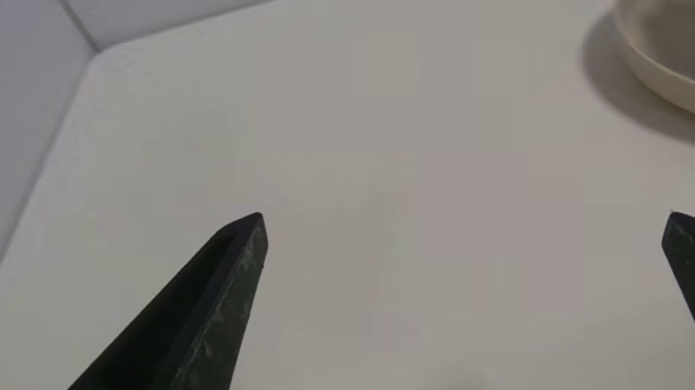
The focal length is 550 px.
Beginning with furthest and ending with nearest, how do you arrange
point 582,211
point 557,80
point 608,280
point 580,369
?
1. point 557,80
2. point 582,211
3. point 608,280
4. point 580,369

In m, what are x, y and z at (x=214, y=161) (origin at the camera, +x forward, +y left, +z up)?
(0.390, 0.089, 0.022)

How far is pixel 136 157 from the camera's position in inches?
16.51

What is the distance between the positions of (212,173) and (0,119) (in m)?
0.171

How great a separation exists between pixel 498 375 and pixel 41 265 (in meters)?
0.293

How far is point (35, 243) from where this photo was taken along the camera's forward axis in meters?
0.382

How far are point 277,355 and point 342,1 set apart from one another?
1.124 feet

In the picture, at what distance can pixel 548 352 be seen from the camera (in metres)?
0.223

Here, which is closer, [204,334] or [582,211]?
[204,334]

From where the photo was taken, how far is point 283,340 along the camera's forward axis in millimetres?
270

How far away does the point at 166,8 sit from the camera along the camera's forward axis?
1.810ft

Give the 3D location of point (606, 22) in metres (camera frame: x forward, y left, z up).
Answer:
(0.372, -0.182, 0.122)

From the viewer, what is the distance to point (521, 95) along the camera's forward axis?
1.126 ft

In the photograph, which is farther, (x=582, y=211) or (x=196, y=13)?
(x=196, y=13)

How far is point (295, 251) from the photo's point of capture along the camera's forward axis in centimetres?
31.0

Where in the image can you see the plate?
(664, 61)

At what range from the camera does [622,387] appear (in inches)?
8.00

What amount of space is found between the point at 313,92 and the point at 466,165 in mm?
146
